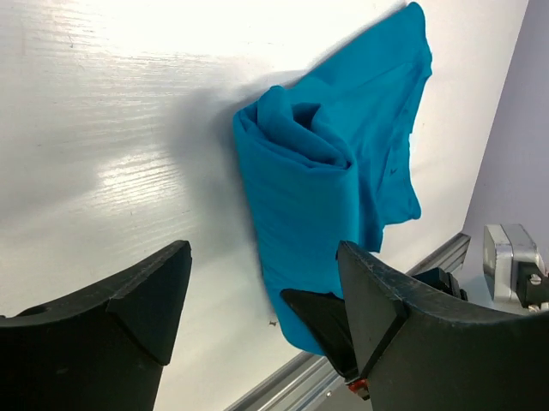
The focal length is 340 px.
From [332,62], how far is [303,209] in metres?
0.119

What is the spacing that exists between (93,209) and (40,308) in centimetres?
10.7

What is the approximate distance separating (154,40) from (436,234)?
1.798ft

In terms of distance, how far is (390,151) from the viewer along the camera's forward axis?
0.344 metres

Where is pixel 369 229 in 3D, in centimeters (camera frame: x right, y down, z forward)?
(9.9, 2.1, 36.0)

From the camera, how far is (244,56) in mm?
205

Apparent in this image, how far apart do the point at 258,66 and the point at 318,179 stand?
3.32 inches

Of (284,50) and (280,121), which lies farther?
(284,50)

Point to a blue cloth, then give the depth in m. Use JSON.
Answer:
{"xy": [300, 171], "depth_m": 0.199}

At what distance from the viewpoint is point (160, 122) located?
0.602ft

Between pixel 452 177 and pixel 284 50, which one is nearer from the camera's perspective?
pixel 284 50

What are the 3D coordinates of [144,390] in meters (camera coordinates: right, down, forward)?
(-0.041, 0.056, 0.103)

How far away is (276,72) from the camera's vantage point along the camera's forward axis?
0.226 metres

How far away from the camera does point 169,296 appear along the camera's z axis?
0.413 feet

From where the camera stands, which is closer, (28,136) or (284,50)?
(28,136)

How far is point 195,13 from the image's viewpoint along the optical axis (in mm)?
176

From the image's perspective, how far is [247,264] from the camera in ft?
0.883

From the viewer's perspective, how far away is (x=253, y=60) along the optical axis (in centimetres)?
21.1
